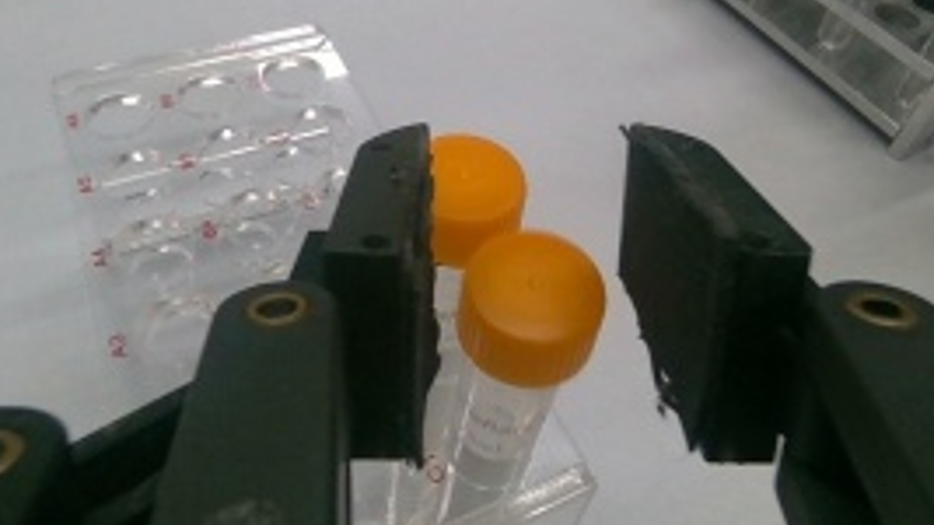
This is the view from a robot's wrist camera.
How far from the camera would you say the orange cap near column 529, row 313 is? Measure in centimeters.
9.8
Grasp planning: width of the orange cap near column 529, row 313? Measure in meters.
0.018
